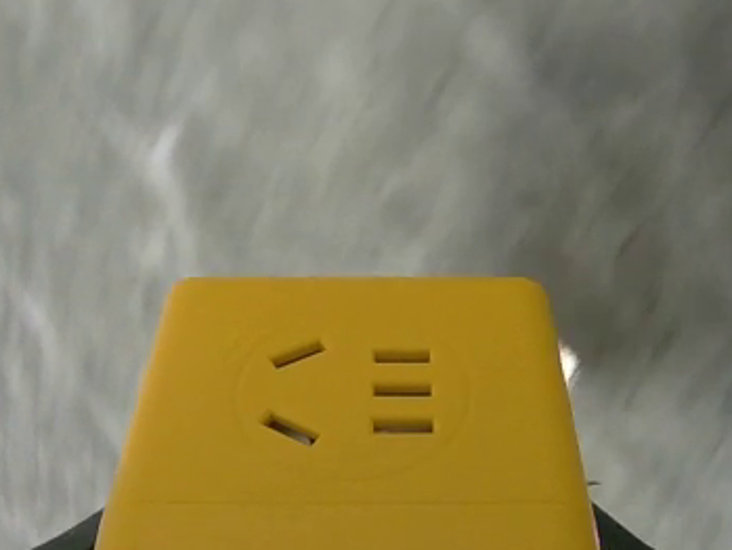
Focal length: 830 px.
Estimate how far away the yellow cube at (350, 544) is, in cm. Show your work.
Real size ≈ 5.7 cm
Edge pixels: (97, 544), (596, 544)
Size in pixels = 596 - 97 = 499 px
Distance from the camera = focal length × real size / size in pixels = 830 × 5.7 / 499 = 9.5 cm
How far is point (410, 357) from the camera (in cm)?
11.3
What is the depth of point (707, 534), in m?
0.167
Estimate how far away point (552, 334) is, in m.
0.117
